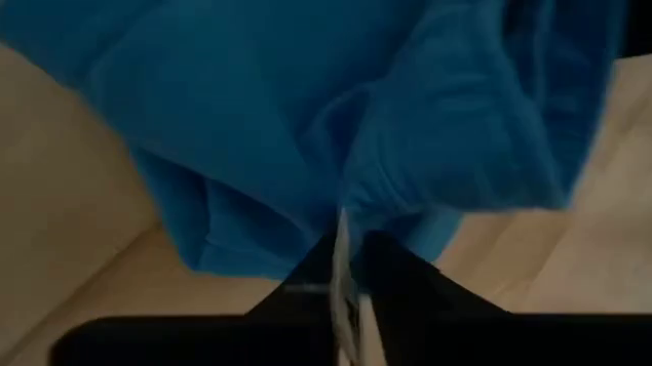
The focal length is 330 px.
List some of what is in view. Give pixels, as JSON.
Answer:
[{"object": "blue garment", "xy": [352, 208]}]

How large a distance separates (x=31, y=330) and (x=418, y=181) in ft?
0.478

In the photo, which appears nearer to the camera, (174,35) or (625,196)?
(174,35)

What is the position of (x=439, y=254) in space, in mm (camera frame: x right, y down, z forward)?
(61, 39, 177)

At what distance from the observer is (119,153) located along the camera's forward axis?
0.120 m

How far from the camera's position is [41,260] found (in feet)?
0.367

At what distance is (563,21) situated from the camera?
0.418 feet

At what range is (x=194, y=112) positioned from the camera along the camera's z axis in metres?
0.123

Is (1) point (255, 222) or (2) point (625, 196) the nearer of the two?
(1) point (255, 222)

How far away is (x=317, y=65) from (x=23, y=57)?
0.337 ft

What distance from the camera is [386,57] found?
0.156 metres

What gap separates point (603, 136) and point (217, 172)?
0.282m

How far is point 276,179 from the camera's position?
128mm

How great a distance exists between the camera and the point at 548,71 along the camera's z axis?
0.138m

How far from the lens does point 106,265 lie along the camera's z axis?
0.119 metres

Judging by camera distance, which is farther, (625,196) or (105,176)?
(625,196)

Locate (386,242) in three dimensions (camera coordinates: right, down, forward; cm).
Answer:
(1.7, 1.7, 9.2)

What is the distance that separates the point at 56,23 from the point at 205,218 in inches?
3.15
